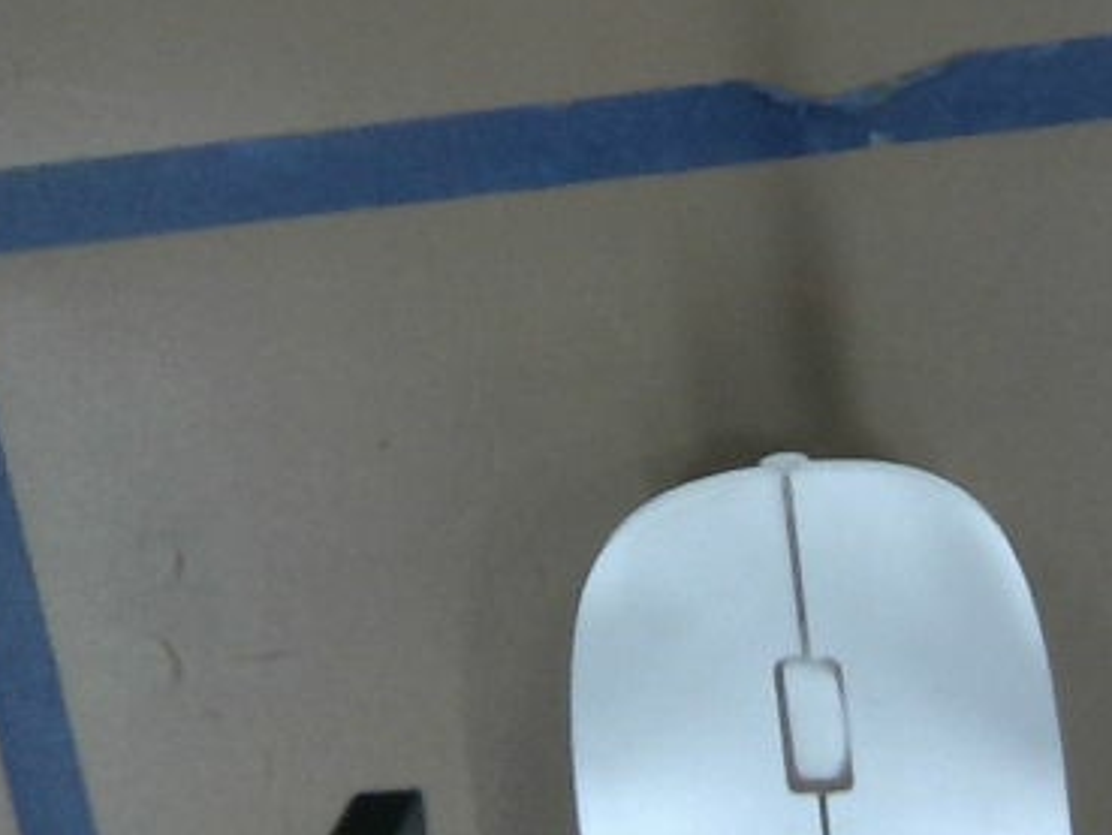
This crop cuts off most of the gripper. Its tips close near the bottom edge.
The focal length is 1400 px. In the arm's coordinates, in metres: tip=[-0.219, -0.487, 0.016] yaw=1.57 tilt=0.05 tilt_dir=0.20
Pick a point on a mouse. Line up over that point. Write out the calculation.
Mouse: pixel (827, 761)
Spot straight below the gripper: (844, 809)
Error right in the picture ≈ -0.002 m
Error up in the picture ≈ 0.006 m
Picture right, in the arm's axes = (cos(yaw), sin(yaw)) = (cos(1.57), sin(1.57)) = (0.001, 1.000)
Picture up, in the arm's axes = (-sin(yaw), cos(yaw)) = (-1.000, 0.001)
Move = error right × picture right + error up × picture up = -0.002 × (0.001, 1.000) + 0.006 × (-1.000, 0.001) = (-0.006, -0.002) m
Target = tip + move = (-0.219, -0.487) + (-0.006, -0.002) = (-0.225, -0.489) m
Length of the move = √((-0.006)² + (-0.002)²) = 0.006 m
Lined up already (within 0.02 m)? 0.006 < 0.02, so yes
